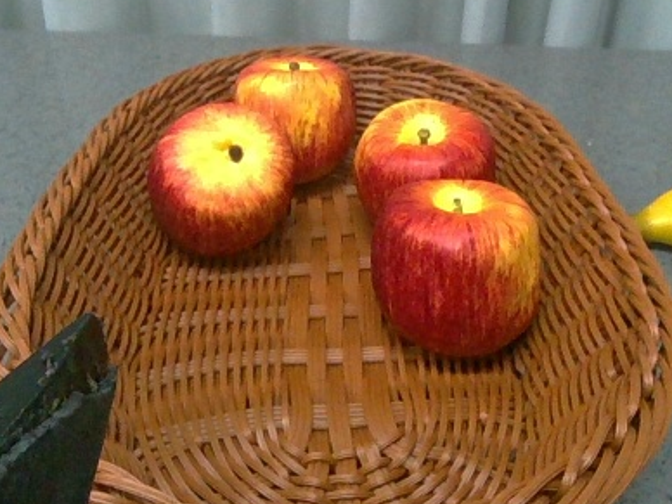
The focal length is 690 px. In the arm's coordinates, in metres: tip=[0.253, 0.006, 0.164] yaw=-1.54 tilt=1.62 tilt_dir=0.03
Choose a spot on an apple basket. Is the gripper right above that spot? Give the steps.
Apple basket: at (28, 307)
Going straight down, the gripper lands: below the image
Gap right in the image ~ -0.104 m
Gap up in the image ~ 0.102 m
Image right, in the arm's axes = (cos(yaw), sin(yaw)) = (cos(-1.54), sin(-1.54)) = (0.031, -1.000)
Image up, in the arm's axes = (-sin(yaw), cos(yaw)) = (1.000, 0.031)
Move = gap right * image right + gap up * image up = -0.104 * (0.031, -1.000) + 0.102 * (1.000, 0.031) = (0.099, 0.107) m
Target = tip + move = (0.253, 0.006) + (0.099, 0.107) = (0.352, 0.113) m
Distance to move = sqrt(0.099**2 + 0.107**2) = 0.146 m
Lined up (within 0.02 m)? 0.146 >= 0.02, so no
